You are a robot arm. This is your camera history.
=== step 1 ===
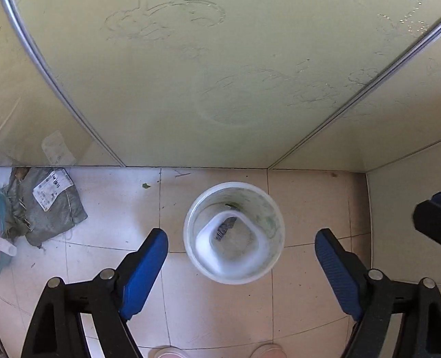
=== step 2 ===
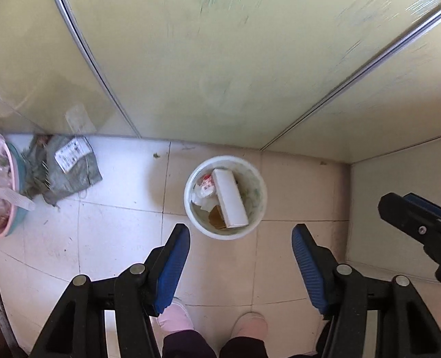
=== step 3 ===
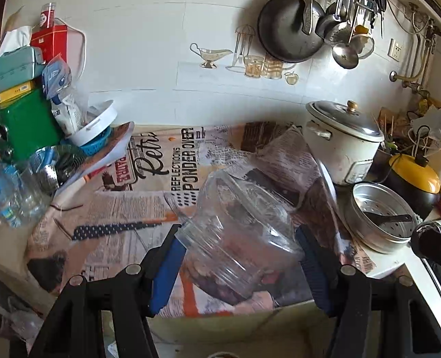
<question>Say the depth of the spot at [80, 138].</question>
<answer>49.1 cm</answer>
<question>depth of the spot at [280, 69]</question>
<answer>59.5 cm</answer>
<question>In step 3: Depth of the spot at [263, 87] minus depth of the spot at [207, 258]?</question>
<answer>53.6 cm</answer>
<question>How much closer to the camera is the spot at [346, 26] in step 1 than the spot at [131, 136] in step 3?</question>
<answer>54.3 cm</answer>
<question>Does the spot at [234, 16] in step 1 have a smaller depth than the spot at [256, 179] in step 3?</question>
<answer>yes</answer>
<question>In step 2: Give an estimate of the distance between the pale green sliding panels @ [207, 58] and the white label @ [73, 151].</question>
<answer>50.6 cm</answer>
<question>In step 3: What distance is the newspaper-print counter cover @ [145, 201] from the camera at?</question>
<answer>45.3 cm</answer>
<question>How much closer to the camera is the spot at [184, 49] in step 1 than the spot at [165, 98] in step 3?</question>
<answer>45.5 cm</answer>
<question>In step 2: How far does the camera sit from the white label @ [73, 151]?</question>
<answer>51.2 cm</answer>
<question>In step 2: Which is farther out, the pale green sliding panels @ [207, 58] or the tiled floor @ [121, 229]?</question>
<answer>the tiled floor</answer>
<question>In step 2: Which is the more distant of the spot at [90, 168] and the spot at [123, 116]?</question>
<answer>the spot at [90, 168]</answer>
